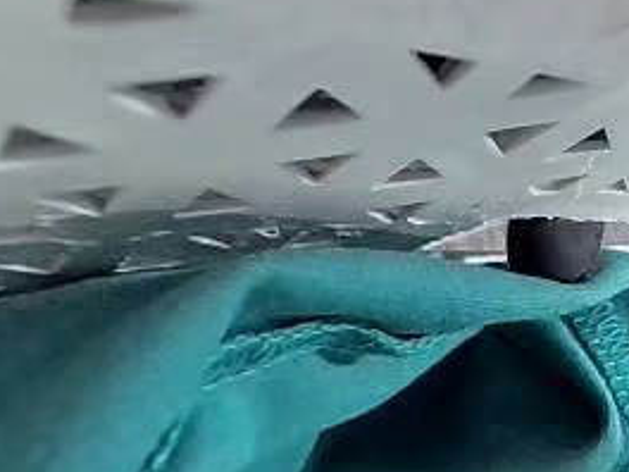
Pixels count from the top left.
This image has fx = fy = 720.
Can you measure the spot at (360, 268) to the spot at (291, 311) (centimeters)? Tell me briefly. Close to 0.9 cm.
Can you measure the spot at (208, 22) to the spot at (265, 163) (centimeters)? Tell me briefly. Close to 2.2 cm.
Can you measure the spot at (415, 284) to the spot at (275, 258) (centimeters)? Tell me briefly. Close to 1.6 cm.
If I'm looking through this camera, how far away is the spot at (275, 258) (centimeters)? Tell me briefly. It's 8.0 cm away.
